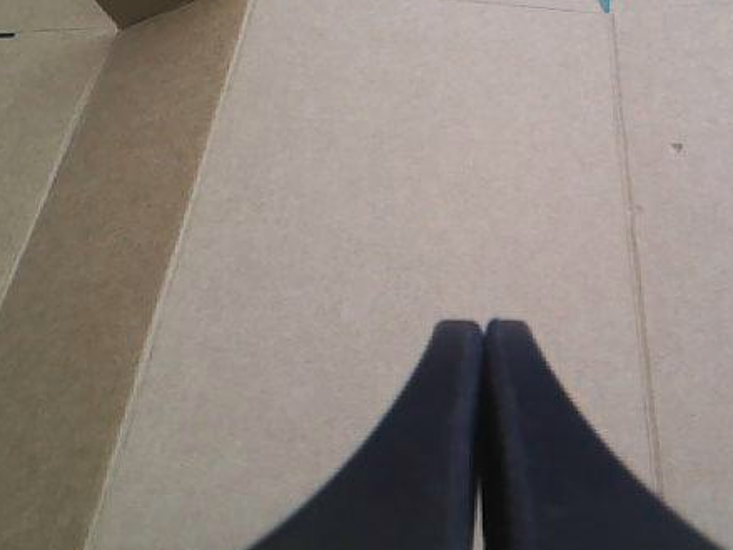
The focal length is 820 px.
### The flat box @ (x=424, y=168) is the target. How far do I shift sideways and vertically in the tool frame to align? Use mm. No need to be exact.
left 23 mm / down 56 mm

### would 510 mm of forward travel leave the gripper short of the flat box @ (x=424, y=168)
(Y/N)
N

